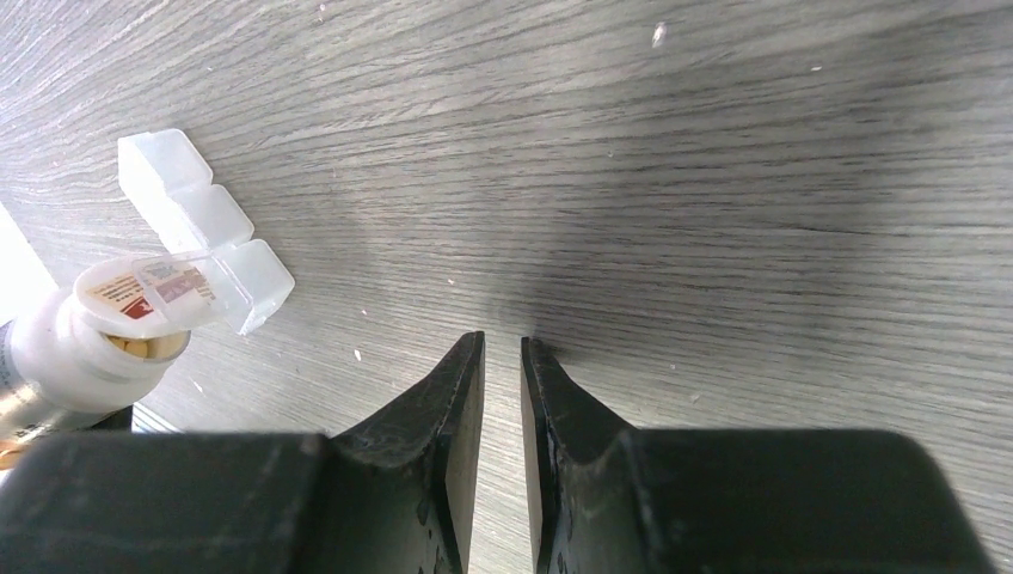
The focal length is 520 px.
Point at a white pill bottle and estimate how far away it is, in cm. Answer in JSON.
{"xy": [135, 301], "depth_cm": 16.8}
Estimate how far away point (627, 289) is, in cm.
12.2
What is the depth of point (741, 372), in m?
0.114
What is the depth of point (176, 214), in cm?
20.3
